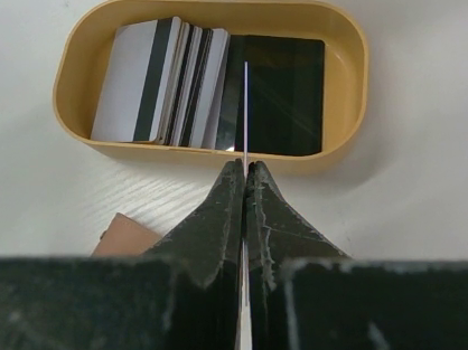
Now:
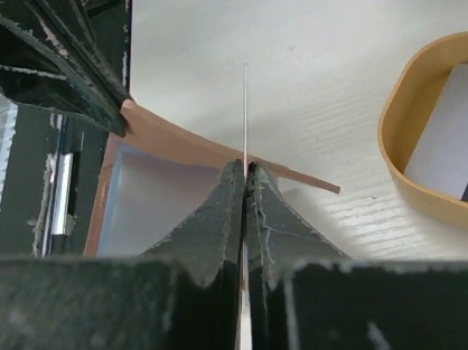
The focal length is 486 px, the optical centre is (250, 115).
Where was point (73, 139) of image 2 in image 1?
out of view
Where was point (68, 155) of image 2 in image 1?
out of view
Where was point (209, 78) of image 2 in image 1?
out of view
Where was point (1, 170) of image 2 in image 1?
out of view
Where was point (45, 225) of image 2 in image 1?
out of view
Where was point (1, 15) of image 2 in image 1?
out of view
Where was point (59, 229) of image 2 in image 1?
out of view
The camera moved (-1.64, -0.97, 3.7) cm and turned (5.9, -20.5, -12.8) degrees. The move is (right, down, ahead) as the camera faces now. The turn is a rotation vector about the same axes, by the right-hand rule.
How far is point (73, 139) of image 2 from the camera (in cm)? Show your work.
Match in image 1: out of view, so can't triangulate
Depth ~ 40.5 cm
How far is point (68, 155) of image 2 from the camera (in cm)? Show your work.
Match in image 1: out of view, so can't triangulate
Depth ~ 39.7 cm
